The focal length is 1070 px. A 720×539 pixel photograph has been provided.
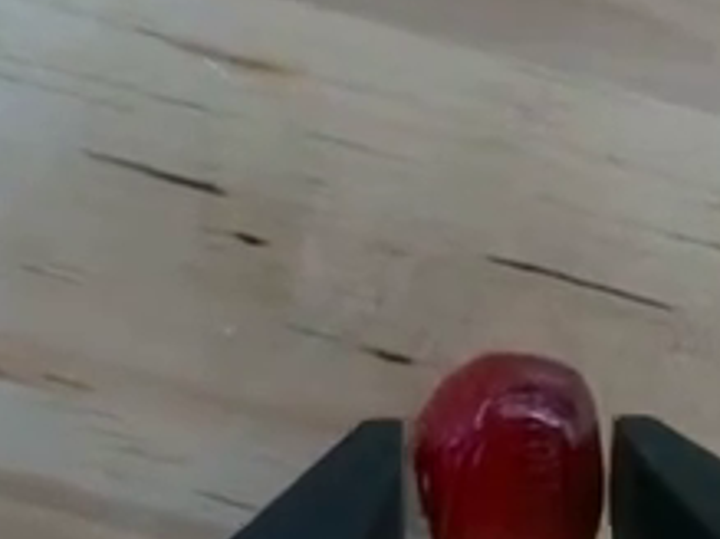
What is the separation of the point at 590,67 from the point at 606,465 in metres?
0.042

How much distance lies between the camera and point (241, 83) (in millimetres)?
115

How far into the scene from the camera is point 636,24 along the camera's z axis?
113 mm

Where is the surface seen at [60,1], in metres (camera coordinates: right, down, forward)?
(-0.031, -0.028, 0.114)

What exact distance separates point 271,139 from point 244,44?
1.0cm

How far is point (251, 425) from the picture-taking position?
0.124 m

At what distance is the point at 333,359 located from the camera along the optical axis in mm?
122

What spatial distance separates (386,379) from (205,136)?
34 millimetres

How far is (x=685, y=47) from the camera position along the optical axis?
0.113 m

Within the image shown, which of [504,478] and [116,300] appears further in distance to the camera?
[116,300]

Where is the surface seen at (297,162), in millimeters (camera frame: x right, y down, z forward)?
(-7, -12, 117)

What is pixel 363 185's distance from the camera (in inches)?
4.62

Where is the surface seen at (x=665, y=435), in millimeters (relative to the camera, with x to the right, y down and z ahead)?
(29, 16, 99)

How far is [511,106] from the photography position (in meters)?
0.115

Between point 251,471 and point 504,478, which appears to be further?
point 251,471

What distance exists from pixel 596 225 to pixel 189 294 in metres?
0.046

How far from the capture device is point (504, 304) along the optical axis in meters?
0.120

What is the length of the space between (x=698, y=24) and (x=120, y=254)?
0.222 ft

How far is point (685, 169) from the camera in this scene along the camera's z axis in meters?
0.116

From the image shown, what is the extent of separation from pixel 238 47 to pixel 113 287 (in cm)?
3.0
